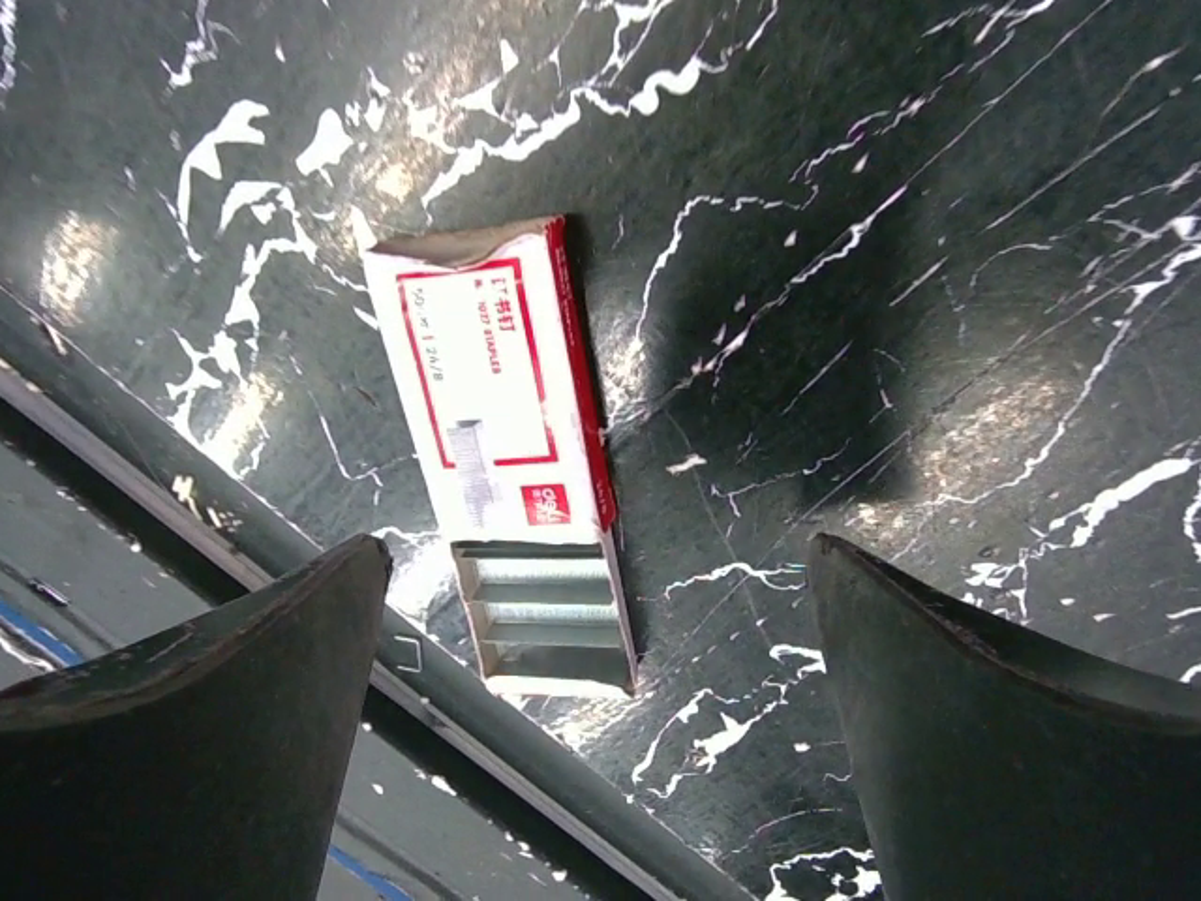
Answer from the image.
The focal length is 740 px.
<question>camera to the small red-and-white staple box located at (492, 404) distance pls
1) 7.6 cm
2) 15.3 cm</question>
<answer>2</answer>
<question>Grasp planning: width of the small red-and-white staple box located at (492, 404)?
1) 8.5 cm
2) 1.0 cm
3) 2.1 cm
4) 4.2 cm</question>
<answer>4</answer>
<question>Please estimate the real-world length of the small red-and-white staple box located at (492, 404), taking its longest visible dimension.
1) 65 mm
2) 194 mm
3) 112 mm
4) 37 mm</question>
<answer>3</answer>
